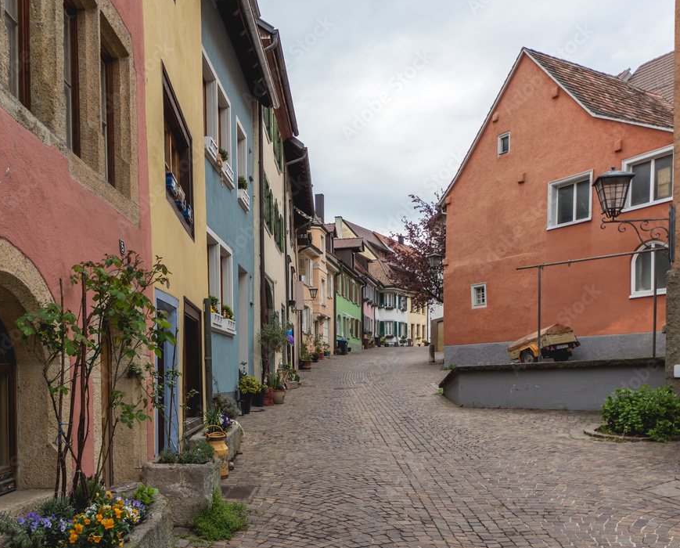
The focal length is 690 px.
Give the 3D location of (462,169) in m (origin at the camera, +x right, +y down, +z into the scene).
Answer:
(3.63, -3.11, 20.57)

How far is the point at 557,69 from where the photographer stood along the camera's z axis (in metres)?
17.9

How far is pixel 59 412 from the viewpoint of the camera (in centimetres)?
389

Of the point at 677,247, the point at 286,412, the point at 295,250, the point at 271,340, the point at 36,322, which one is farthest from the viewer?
the point at 295,250

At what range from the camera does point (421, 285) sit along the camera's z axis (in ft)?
85.7

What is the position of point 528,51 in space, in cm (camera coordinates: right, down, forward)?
(494, -584, 1812)

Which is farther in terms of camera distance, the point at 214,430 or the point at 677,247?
the point at 677,247

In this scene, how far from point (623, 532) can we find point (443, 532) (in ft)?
4.37

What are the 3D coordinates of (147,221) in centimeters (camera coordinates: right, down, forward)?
(-177, -49, 633)

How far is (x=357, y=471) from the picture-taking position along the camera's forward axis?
299 inches

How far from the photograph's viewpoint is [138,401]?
537 cm

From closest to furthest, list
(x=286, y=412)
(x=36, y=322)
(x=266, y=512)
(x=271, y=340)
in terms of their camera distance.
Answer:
(x=36, y=322)
(x=266, y=512)
(x=286, y=412)
(x=271, y=340)

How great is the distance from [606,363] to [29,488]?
979 centimetres

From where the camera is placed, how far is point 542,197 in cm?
1750

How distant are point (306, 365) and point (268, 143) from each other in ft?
38.3

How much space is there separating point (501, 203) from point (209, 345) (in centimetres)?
1177

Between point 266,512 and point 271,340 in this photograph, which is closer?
point 266,512

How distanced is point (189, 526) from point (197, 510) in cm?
12

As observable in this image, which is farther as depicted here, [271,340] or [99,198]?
[271,340]

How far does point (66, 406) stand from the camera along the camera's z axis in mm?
4063

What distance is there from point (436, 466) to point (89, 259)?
490 centimetres

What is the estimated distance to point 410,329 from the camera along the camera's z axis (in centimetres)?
6360

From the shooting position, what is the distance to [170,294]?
23.4 feet
